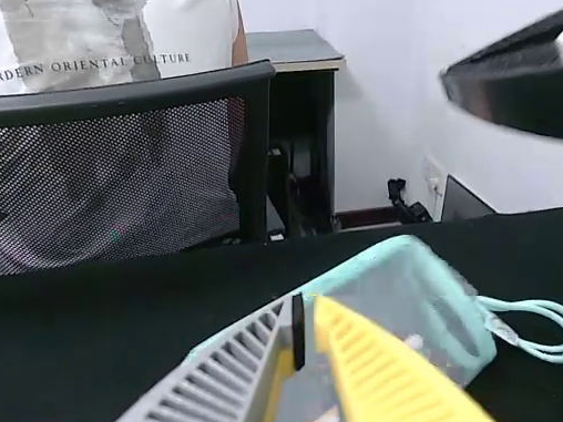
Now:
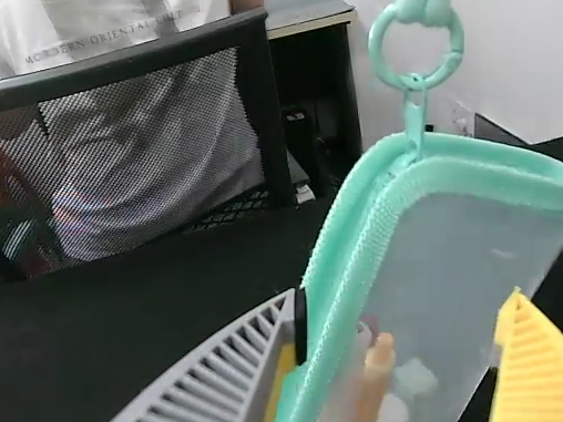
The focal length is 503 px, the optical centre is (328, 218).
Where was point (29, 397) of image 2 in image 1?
out of view
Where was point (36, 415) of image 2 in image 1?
out of view
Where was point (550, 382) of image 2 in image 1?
on the gripper
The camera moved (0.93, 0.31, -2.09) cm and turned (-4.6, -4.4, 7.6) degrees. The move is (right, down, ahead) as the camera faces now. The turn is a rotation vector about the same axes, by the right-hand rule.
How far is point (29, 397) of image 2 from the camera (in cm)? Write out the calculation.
Same point in image 1: out of view, so can't triangulate
Depth ≈ 41.5 cm
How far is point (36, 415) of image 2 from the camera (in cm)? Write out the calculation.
Same point in image 1: out of view, so can't triangulate
Depth ≈ 39.8 cm
